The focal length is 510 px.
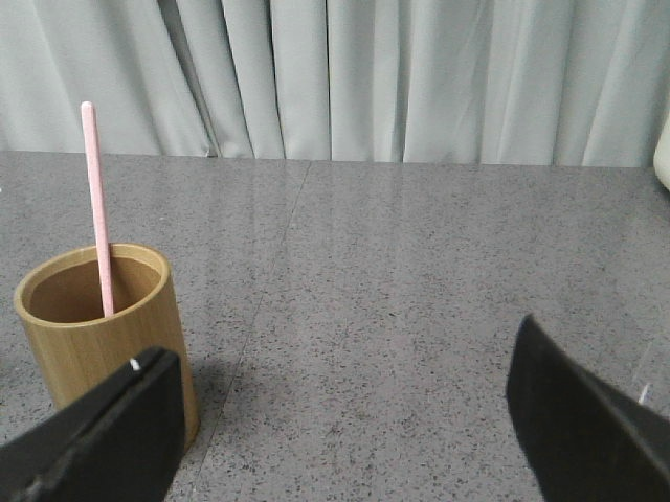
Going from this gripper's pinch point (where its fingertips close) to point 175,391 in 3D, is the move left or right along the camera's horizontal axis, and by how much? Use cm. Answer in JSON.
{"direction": "left", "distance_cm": 3.7}

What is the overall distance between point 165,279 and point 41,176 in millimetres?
564

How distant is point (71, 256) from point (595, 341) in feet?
1.328

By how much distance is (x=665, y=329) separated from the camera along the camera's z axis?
0.447 metres

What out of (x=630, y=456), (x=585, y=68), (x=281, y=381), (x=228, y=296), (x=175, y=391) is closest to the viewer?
(x=630, y=456)

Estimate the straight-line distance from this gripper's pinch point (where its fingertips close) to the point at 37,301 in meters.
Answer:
0.248

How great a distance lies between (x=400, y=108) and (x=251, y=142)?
22.8cm

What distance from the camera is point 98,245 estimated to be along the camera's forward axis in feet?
1.053

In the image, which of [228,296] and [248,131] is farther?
[248,131]

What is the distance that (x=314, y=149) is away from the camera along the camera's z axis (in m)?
0.780

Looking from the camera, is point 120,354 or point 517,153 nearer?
point 120,354

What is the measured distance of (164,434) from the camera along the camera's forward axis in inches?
4.22

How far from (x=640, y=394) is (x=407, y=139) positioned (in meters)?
0.473

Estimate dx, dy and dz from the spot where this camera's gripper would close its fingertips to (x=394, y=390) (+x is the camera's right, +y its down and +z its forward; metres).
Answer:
(0.044, 0.083, 0.275)

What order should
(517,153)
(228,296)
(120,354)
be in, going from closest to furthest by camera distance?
(120,354) < (228,296) < (517,153)

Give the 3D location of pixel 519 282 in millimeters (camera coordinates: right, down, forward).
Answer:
(185, 43, 509)

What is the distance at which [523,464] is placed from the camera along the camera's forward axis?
1.104 feet

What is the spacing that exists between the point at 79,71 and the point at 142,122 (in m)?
0.109

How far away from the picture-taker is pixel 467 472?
0.333 m

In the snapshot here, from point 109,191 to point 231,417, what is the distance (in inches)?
17.42

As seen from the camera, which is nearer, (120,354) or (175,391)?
(175,391)

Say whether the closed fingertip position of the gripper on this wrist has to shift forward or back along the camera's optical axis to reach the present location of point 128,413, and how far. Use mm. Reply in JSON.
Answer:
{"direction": "back", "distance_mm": 25}

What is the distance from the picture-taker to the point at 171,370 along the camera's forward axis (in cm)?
11.1

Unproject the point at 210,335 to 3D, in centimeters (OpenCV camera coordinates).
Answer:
(-10.5, 8.3, 44.8)

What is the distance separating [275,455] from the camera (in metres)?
0.344

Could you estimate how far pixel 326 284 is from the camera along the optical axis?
1.671 ft

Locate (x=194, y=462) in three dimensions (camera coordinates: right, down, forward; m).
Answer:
(-0.090, 0.147, 0.341)
